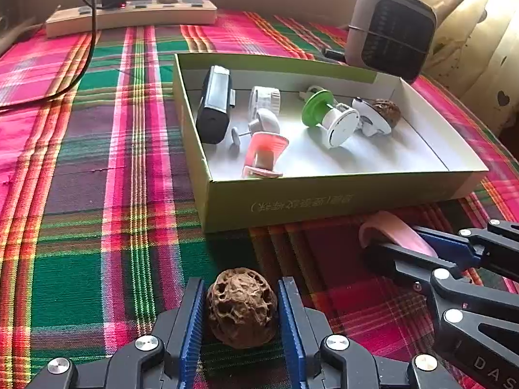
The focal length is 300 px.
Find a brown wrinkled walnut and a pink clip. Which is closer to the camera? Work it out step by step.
Brown wrinkled walnut: at (241, 299), depth ≈ 10.5 cm
Pink clip: at (265, 147), depth ≈ 14.0 cm
Compare the depths: 10.5 < 14.0
Closer to the camera: brown wrinkled walnut
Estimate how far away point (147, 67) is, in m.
0.255
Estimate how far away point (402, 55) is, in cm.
30.6
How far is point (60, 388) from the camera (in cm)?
5.5
